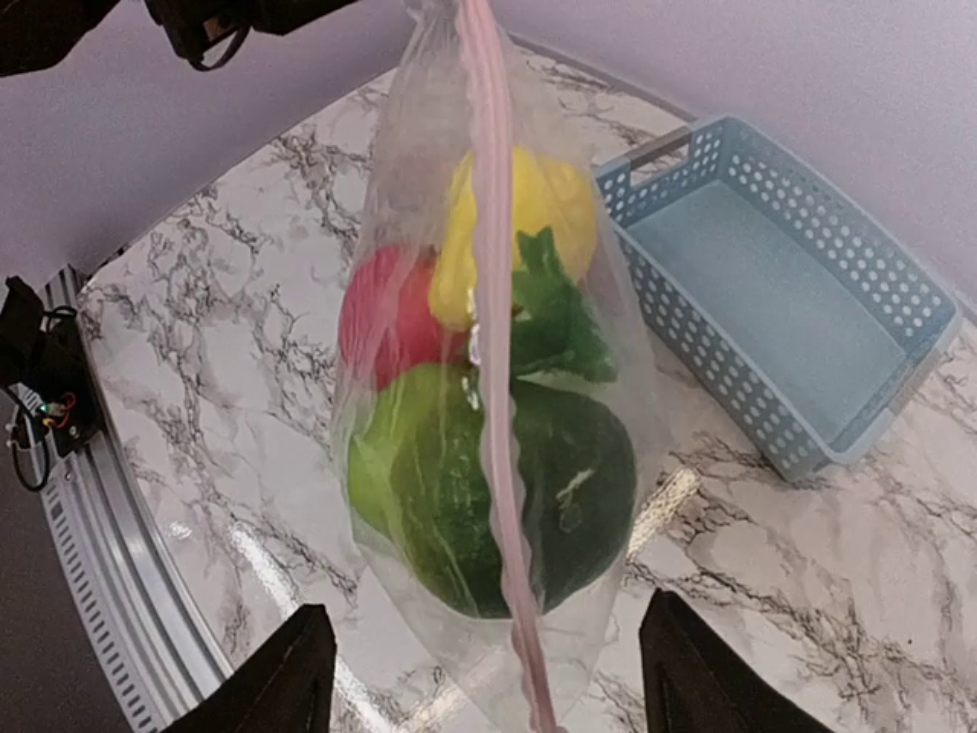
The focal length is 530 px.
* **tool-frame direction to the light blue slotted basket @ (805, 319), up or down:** down
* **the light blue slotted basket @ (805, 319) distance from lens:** 41 centimetres
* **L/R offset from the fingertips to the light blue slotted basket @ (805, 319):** 29 centimetres right
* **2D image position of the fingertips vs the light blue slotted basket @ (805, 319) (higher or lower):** lower
